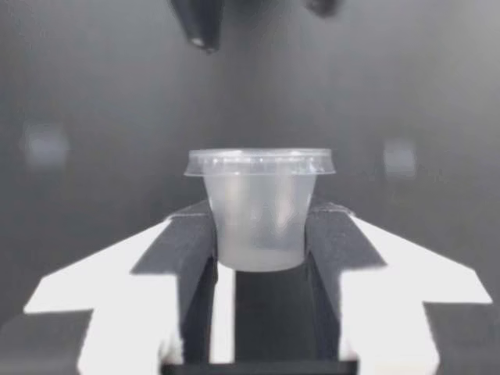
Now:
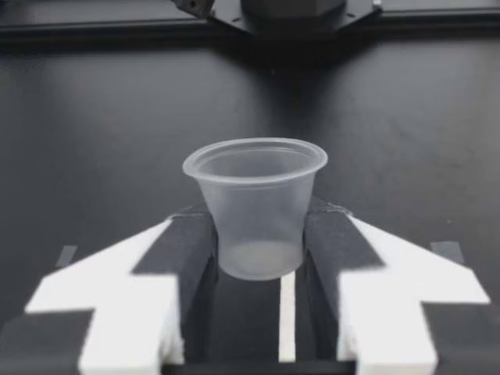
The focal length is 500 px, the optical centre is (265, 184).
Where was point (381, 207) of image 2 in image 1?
[332, 110]
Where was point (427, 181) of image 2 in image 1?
[383, 85]
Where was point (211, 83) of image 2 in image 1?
out of view
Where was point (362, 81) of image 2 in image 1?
out of view
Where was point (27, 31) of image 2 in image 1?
out of view
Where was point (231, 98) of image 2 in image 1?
out of view
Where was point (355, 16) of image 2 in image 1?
out of view
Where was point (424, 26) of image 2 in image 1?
out of view
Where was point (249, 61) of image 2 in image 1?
out of view
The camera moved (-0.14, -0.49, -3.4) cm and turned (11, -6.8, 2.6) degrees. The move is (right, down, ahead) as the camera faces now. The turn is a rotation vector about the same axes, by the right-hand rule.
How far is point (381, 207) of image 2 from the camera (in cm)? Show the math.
Same point in image 1: (332, 110)
Lens distortion: small
Corrected for the turn = (332, 110) rotated by (-11, 6.8, -2.6) degrees = (391, 202)
Shift in x = 391 - 381 = 10 px
Pixels from centre = 391 - 265 = 126 px
Depth = (focal length * move right - pixels from centre * move ahead) / shift = (500 * (-0.14) - 126 * (-3.4)) / 10 = (-70 - (-428.4)) / 10 = 358.4 / 10 = 35.8 cm
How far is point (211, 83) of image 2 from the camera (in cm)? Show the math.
Same point in image 1: out of view, so can't triangulate
Depth by eye ~ 49.7 cm
